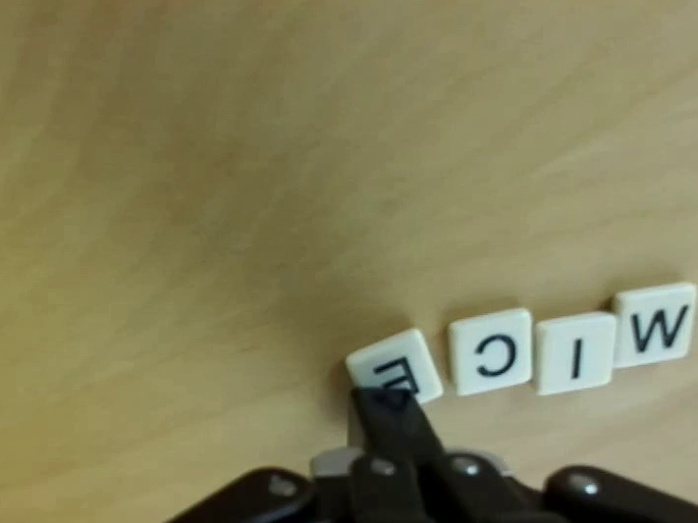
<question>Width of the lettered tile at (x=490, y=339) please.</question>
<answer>approx. 1.9 cm</answer>
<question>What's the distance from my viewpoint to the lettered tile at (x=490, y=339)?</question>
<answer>approx. 16.5 cm</answer>
